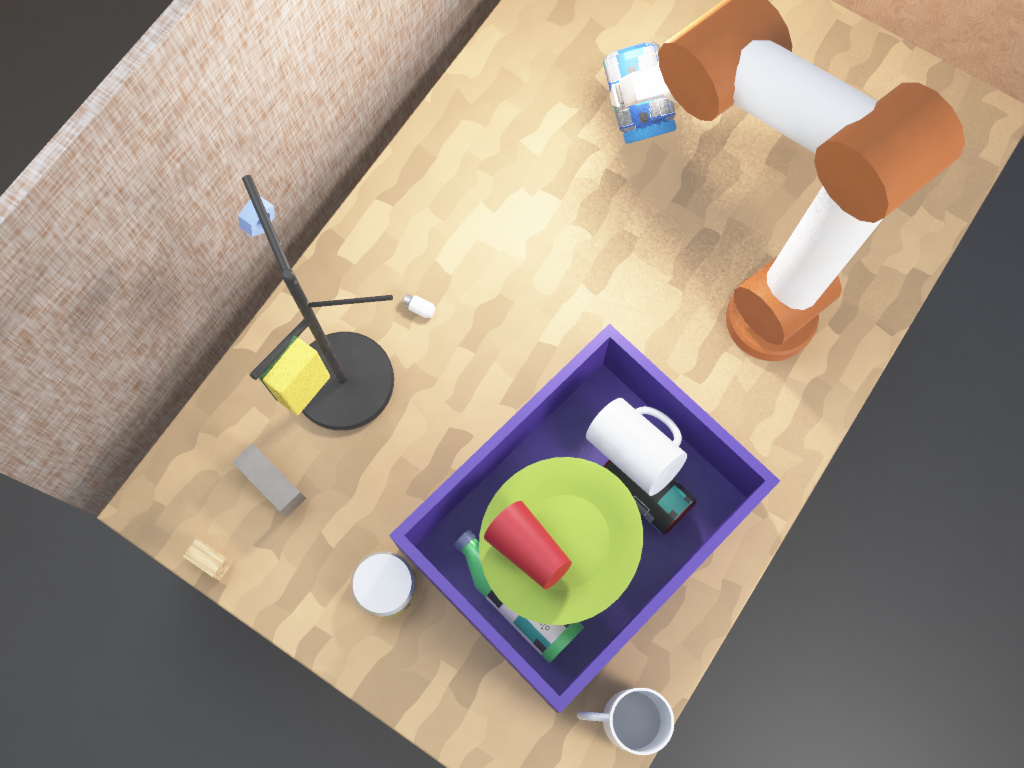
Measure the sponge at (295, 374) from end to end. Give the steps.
Physical size ≈ 7.3 cm
Edge pixels: (275, 399), (316, 351)
Apparent size = sqrt((316 - 275)^2 + (399 - 351)^2) = 63 px
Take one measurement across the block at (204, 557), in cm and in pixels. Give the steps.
Physical size ≈ 5.7 cm
Edge pixels: (190, 547), (225, 571)
Apparent size = sqrt((225 - 190)^2 + (571 - 547)^2) = 42 px
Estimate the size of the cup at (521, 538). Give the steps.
Physical size ≈ 10.8 cm
Edge pixels: (498, 515), (560, 577)
Apparent size = sqrt((560 - 498)^2 + (577 - 515)^2) = 88 px
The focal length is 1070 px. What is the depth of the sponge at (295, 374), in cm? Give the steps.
Distance = focal length * physical size / apparent size = 1070 * 7.3 / 63 = 124.0 cm
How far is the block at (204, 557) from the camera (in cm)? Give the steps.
Distance = focal length * physical size / apparent size = 1070 * 5.7 / 42 = 145.2 cm
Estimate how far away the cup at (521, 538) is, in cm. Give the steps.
Distance = focal length * physical size / apparent size = 1070 * 10.8 / 88 = 131.3 cm
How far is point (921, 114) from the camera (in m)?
1.031
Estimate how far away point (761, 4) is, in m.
1.121
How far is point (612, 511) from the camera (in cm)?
136.8
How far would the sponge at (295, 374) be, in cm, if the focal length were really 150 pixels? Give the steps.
Distance = focal length * physical size / apparent size = 150 * 7.3 / 63 = 17.4 cm
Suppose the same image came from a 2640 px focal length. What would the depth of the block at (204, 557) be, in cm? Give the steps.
Distance = focal length * physical size / apparent size = 2640 * 5.7 / 42 = 358.3 cm
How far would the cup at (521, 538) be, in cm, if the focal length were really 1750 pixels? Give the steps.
Distance = focal length * physical size / apparent size = 1750 * 10.8 / 88 = 214.8 cm
